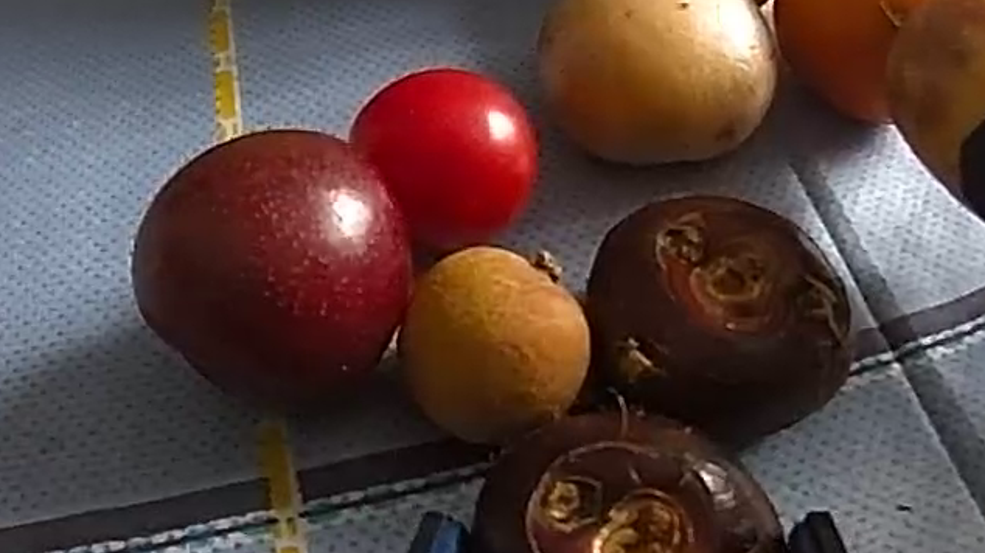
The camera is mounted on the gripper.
Which side edge of the image, right or left, would the purple fruit located at (271,263) reach if pushed sideways along the longest route out?
A) left
B) right
B
To stop the pale fruit located at (656,61) from being pushed sideways into the purple fruit located at (271,263), which side of the pale fruit located at (656,61) should a stopper go on, left or right, as the camera sees it?
A) left
B) right
A
Which direction, left or right, would you tug the pale fruit located at (656,61) to get it farther from the middle of the image?
A) left
B) right
B
Looking from the bottom of the picture upward, is the purple fruit located at (271,263) seen earlier than the pale fruit located at (656,61)?
A) yes
B) no
A
